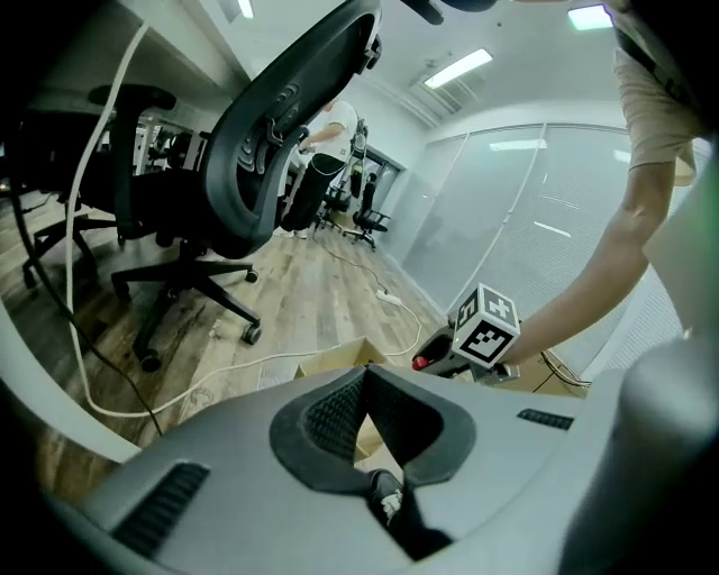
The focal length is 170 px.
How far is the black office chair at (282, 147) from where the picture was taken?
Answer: 33.5cm
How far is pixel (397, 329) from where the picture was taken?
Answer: 106.9cm
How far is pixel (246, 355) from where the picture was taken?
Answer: 48.4cm
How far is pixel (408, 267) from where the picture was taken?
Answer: 235.6cm
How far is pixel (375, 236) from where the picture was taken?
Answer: 342.2cm
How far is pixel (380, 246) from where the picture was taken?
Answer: 325.3cm
